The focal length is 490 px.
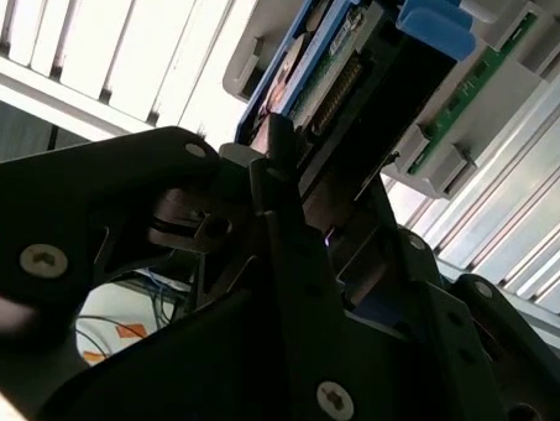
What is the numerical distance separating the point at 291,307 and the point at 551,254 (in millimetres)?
447

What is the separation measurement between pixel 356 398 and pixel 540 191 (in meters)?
0.406

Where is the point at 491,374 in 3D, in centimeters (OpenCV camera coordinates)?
(3.7, 2.8, 8.5)

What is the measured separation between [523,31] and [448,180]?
11.6 centimetres

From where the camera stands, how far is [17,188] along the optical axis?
0.080 m

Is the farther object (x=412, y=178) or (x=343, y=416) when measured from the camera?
(x=412, y=178)

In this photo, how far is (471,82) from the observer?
34.3 centimetres

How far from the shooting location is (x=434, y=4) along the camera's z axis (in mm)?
109

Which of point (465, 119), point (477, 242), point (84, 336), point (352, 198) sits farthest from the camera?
point (84, 336)

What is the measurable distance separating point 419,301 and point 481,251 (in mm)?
390

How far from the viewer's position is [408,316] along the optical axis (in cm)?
10.1

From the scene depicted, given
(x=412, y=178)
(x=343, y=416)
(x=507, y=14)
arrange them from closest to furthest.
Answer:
1. (x=343, y=416)
2. (x=507, y=14)
3. (x=412, y=178)

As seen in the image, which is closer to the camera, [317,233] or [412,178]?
[317,233]

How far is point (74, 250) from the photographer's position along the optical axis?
2.91 inches

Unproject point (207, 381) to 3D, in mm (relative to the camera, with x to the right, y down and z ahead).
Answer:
(-10, 24, 69)

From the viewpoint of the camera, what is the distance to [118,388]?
6.2cm

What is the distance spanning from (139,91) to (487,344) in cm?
33.4

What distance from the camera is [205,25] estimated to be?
1.147 feet

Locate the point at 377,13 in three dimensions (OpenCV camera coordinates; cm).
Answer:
(2.5, -5.2, 12.6)

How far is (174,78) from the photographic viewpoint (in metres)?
0.373

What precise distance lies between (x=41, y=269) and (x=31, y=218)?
0.011m

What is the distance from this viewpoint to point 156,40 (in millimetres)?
357

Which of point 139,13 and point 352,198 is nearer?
point 352,198
